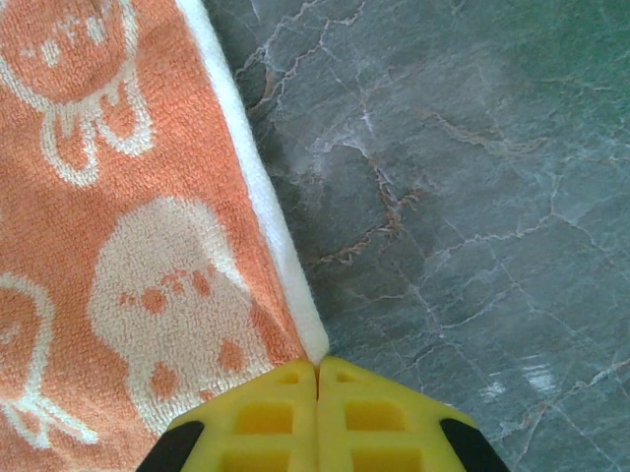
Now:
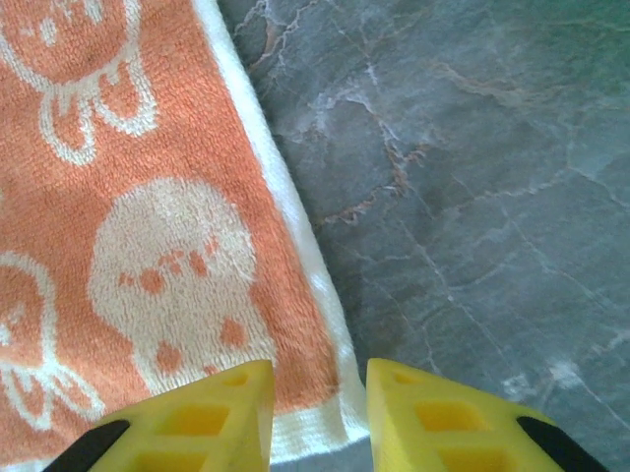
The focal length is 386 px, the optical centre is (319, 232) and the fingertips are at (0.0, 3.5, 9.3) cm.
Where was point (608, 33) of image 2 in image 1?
[587, 91]
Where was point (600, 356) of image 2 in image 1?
[583, 392]
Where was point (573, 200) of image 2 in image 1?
[557, 244]
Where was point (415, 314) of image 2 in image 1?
[408, 351]
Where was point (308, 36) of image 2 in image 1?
[306, 83]
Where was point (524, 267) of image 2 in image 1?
[511, 307]
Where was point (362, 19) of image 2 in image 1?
[358, 69]
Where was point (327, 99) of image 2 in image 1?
[324, 144]
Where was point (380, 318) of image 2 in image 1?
[374, 354]
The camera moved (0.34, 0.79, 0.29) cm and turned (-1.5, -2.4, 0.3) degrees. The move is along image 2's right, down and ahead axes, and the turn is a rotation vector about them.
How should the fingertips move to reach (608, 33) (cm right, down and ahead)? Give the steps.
In image 1: (587, 91)
Lens distortion: small
Corrected for the turn = (587, 91) rotated by (1.5, 2.4, -0.3) degrees = (614, 73)
Parallax in y = 73 - 33 = 40 px
Pixels from centre = 73 - 232 = -159 px
Depth = (focal length · move down - pixels from centre · move ahead) / parallax = (386 · 0.79 - (-159) · 0.29) / 40 = (304.94 - (-46.11)) / 40 = 351.05 / 40 = 8.8 cm
Right of the camera = (x - centre x) · depth / focal length = (608 - 319) · 8.8 / 386 = 6.6 cm
Down from the camera = (y - centre y) · depth / focal length = (33 - 232) · 8.8 / 386 = -4.5 cm
Offset = (right, down, depth) - fingertips = (6.6, -4.5, 8.8) - (0.0, 3.5, 9.3) = (6.6, -8.0, -0.5) cm
Would closing now pinch that exact spot? no
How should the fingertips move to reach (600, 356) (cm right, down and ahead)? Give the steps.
In image 1: (583, 392)
Lens distortion: small
Corrected for the turn = (583, 392) rotated by (1.5, 2.4, -0.3) degrees = (605, 383)
Parallax in y = 383 - 356 = 27 px
Pixels from centre = 383 - 232 = 151 px
Depth = (focal length · move down - pixels from centre · move ahead) / parallax = (386 · 0.79 - 151 · 0.29) / 27 = (304.94 - 43.79) / 27 = 261.15 / 27 = 9.7 cm
Right of the camera ≈ 7.2 cm
Down from the camera ≈ 3.1 cm
Offset = (right, down, depth) - fingertips = (7.2, 3.1, 9.7) - (0.0, 3.5, 9.3) = (7.2, -0.4, 0.4) cm
Would closing now pinch that exact spot? no
